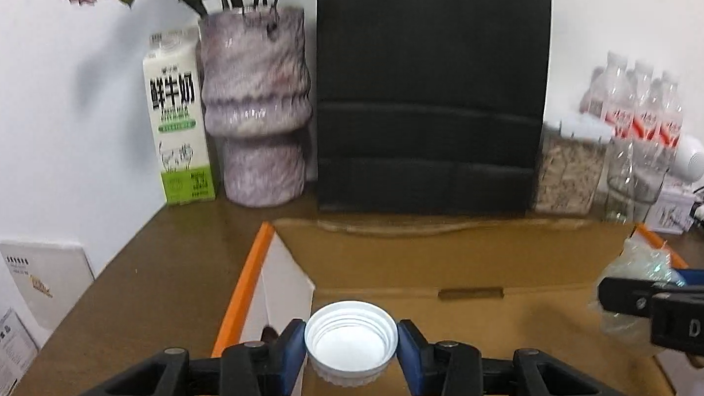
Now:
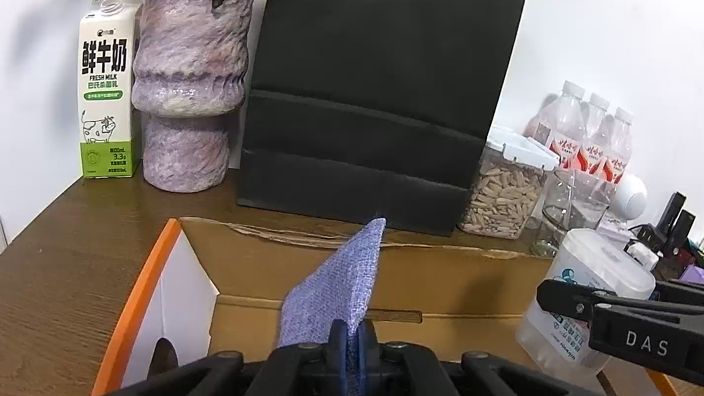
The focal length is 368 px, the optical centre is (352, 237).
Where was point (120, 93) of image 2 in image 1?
[193, 122]
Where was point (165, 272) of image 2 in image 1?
[264, 269]
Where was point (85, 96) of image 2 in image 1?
[160, 129]
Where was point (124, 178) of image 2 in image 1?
[208, 200]
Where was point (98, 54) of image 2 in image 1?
[165, 90]
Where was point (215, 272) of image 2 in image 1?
[309, 268]
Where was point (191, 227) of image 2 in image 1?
[283, 229]
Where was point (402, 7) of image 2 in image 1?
[441, 7]
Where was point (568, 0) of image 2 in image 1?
out of view
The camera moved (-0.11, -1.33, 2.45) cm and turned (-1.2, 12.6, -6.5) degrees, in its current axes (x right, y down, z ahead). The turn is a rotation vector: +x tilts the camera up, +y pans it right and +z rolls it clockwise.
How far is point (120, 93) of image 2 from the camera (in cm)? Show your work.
In image 1: (193, 122)
Lens distortion: too large to triangulate
Estimated depth ≈ 34.0 cm
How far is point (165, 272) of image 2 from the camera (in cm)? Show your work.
In image 1: (264, 269)
Lens distortion: too large to triangulate
Estimated depth ≈ 19.2 cm
